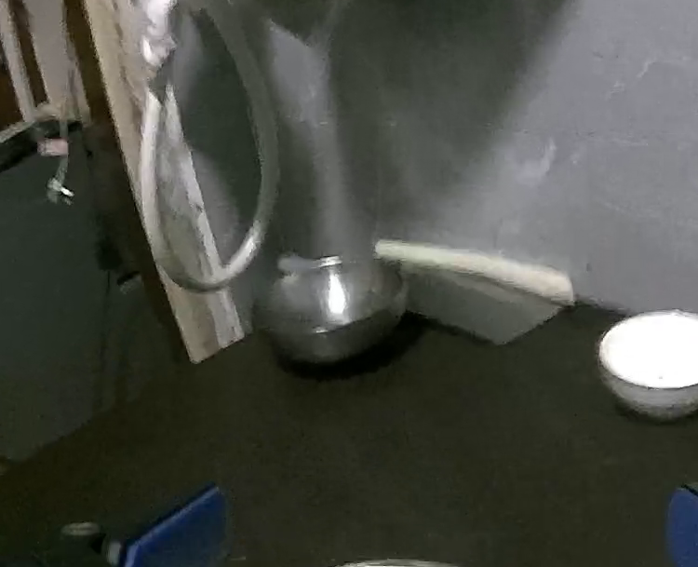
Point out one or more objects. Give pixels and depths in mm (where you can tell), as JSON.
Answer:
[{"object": "steel bowl", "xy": [333, 304]}, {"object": "black table", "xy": [487, 467], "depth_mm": 390}]

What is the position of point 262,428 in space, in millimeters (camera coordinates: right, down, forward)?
(-62, 101, 478)

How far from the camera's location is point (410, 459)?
1.356ft

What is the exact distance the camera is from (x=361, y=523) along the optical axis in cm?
37.1

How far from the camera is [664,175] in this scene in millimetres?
441

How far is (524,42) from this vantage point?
48.9 centimetres

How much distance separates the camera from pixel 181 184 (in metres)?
0.812

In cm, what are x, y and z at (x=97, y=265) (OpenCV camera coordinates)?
(-42.4, -3.2, 110.9)

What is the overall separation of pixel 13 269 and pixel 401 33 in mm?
755

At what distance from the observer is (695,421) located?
14.78 inches

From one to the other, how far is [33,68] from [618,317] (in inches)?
65.90

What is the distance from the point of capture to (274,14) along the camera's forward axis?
49.5cm

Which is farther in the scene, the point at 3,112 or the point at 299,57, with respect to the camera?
the point at 3,112

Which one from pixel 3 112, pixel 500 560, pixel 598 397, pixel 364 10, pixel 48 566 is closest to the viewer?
pixel 48 566

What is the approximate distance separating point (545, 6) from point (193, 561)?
458 mm

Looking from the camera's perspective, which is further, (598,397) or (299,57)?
(299,57)

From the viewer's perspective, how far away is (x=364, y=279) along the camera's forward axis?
1.844 ft

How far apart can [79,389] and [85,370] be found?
0.036m
